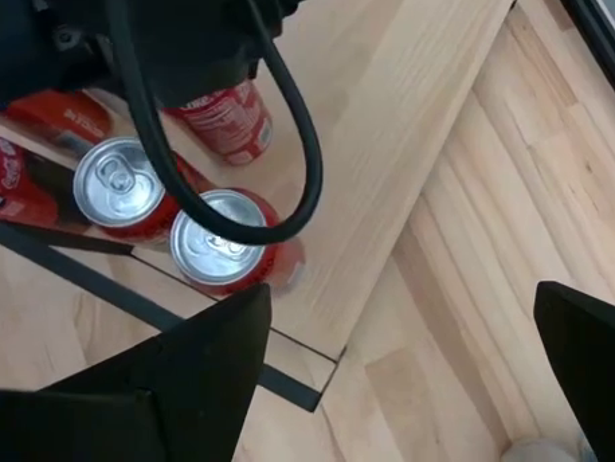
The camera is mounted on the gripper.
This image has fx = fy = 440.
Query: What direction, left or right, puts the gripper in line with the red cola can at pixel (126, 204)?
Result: left
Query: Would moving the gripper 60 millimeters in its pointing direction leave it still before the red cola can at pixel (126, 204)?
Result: yes
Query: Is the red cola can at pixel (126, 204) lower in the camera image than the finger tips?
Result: no
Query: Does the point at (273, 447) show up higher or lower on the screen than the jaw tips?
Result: lower
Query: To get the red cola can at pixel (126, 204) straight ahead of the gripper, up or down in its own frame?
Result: down
